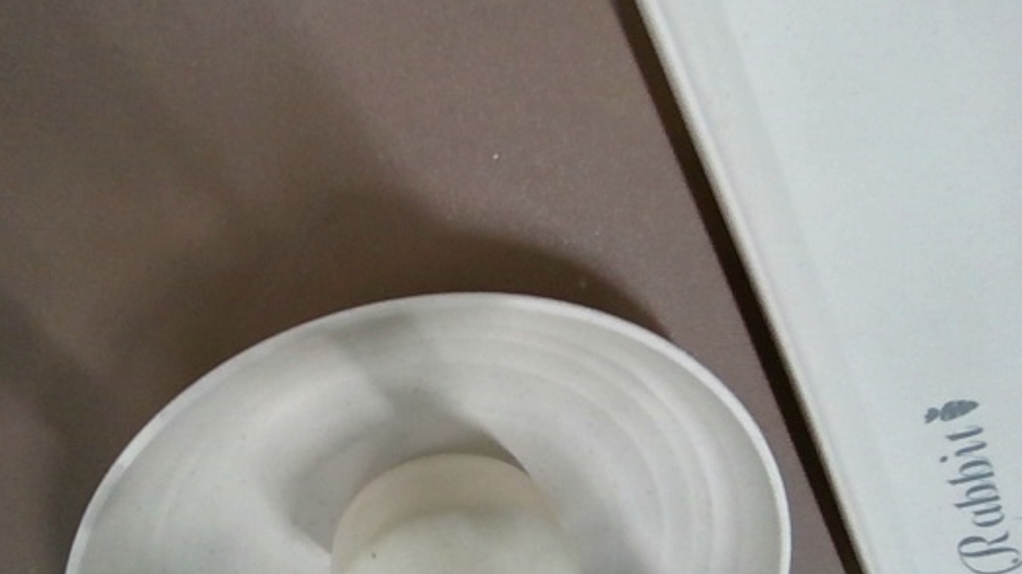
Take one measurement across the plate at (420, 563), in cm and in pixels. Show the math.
Physical size ≈ 18.5 cm
Opposite edges: (69, 563), (788, 563)
Apparent size = 788 - 69 = 719 px
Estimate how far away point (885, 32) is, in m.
0.177
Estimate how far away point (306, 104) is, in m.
0.168
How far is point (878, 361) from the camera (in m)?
0.217
